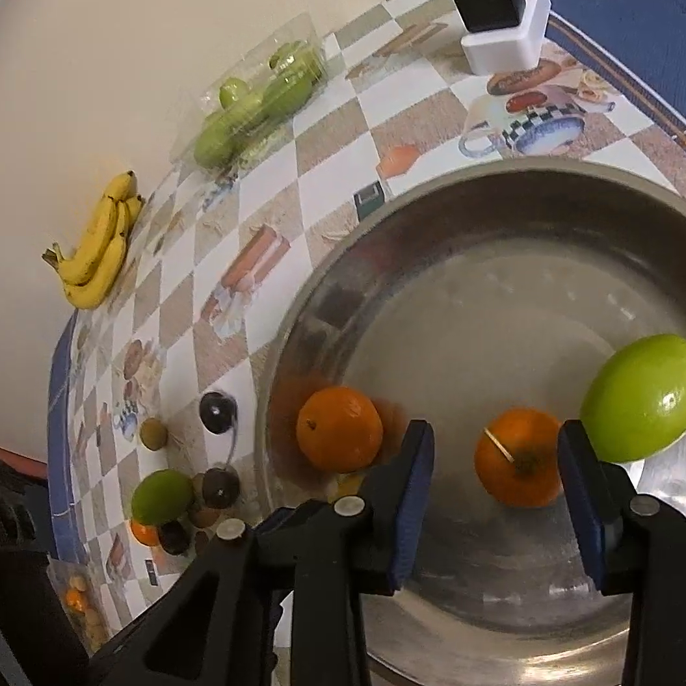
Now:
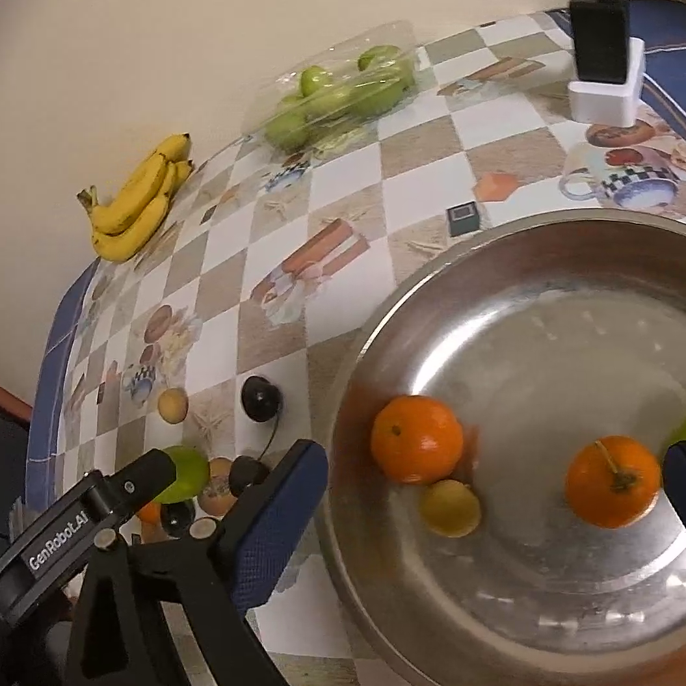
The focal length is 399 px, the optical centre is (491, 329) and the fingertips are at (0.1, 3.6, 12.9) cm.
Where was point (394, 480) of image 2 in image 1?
[324, 471]
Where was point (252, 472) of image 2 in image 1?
[219, 482]
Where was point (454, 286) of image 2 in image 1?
[355, 271]
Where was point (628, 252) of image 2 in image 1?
[528, 201]
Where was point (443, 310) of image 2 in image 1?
[349, 297]
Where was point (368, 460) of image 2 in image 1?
[300, 454]
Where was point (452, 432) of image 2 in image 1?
[369, 417]
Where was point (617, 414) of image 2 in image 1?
[530, 376]
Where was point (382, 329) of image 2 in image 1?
[293, 329]
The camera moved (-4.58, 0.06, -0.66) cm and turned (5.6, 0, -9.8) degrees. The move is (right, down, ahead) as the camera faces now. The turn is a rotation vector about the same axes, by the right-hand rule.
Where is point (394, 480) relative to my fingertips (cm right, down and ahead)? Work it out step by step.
Same point in image 1: (324, 471)
Lens distortion: too large to triangulate
Estimated depth ≈ 16.6 cm
Right of the camera ≈ -4.4 cm
Down from the camera ≈ 6.8 cm
From the fingertips = (right, down, depth) − fingertips = (-4.4, 6.8, 16.6) − (0.1, 3.6, 12.9) = (-4.5, 3.2, 3.7) cm
Is that point where the fingertips would close? no
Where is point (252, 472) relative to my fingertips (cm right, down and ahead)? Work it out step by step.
Same point in image 1: (219, 482)
Lens distortion: too large to triangulate
Estimated depth ≈ 18.6 cm
Right of the camera ≈ -13.5 cm
Down from the camera ≈ 8.1 cm
From the fingertips = (right, down, depth) − fingertips = (-13.5, 8.1, 18.6) − (0.1, 3.6, 12.9) = (-13.6, 4.5, 5.7) cm
Is that point where the fingertips would close? no
